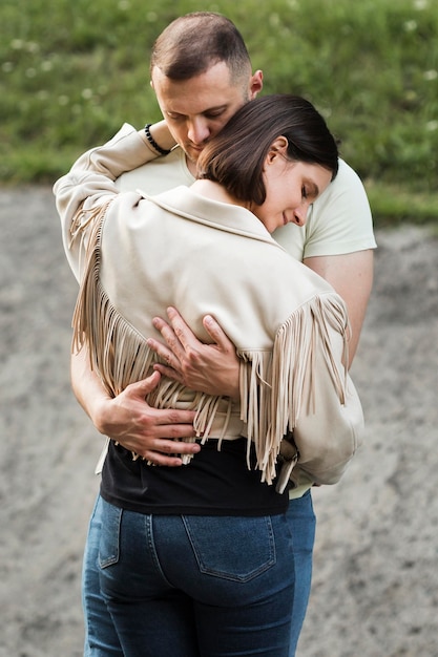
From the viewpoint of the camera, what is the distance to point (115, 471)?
3.46 m

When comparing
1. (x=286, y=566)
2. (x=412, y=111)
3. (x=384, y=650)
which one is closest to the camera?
(x=286, y=566)

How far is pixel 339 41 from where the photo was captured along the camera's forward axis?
983cm

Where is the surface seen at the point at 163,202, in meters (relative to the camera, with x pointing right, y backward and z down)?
(-0.10, -3.18, -0.22)

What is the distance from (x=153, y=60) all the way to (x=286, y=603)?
106 cm

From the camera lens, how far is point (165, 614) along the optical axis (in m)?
3.39

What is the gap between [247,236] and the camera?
10.1 feet

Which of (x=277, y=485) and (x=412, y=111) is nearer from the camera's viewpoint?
(x=277, y=485)

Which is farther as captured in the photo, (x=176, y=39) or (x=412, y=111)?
(x=412, y=111)

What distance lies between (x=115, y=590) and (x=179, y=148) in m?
0.96

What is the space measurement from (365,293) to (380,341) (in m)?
4.74

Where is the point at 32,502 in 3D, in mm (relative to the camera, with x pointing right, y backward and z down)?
(-826, -8234, 768)

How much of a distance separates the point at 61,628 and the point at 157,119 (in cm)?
309

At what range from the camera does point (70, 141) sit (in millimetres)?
10206

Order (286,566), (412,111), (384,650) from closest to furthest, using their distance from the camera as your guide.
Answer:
1. (286,566)
2. (384,650)
3. (412,111)

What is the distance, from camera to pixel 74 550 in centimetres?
789

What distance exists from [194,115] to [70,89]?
732 centimetres

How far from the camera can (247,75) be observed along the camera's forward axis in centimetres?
351

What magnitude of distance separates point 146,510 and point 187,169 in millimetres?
838

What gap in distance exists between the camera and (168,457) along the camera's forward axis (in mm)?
3240

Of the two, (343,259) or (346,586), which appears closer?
(343,259)

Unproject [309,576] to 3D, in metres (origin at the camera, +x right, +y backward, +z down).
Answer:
(0.18, -3.74, 0.50)

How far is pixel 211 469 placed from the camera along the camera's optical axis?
3.22 metres
